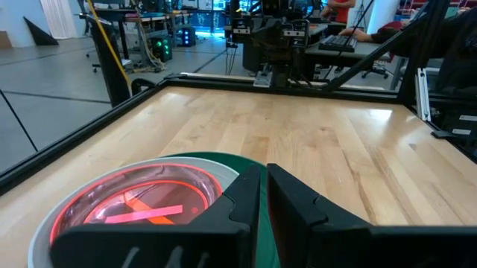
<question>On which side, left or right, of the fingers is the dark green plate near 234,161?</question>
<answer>left</answer>
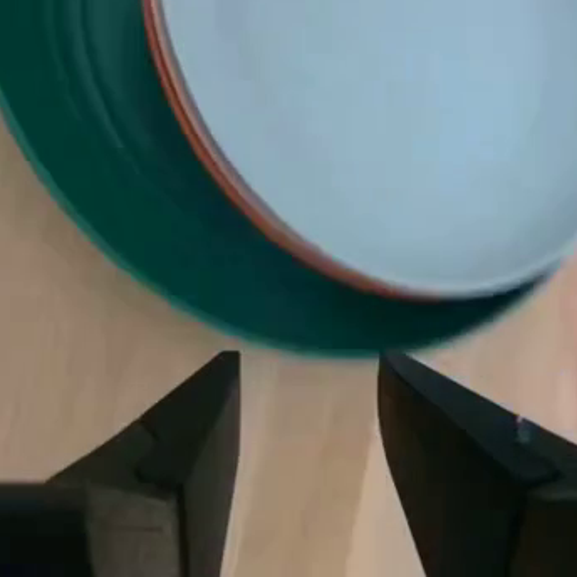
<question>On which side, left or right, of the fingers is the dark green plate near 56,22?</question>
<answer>left</answer>
